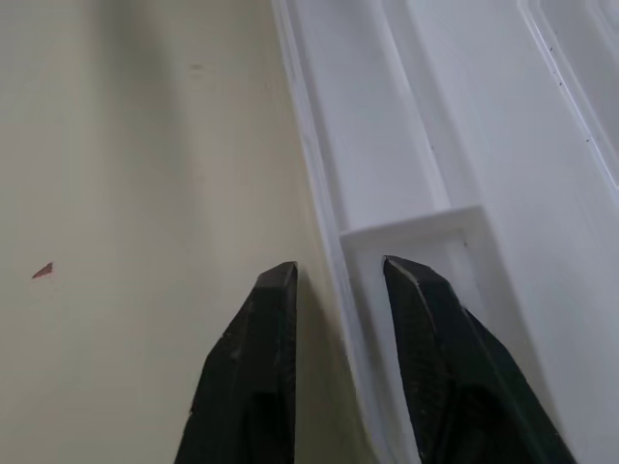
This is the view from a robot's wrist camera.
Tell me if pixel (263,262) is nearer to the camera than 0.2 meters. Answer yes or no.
yes
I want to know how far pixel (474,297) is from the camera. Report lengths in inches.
3.9 inches
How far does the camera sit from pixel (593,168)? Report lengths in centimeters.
11.0 centimeters
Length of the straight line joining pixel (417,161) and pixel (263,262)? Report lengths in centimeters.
5.3 centimeters
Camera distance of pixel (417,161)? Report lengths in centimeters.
11.3 centimeters
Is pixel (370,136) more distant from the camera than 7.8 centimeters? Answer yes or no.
yes
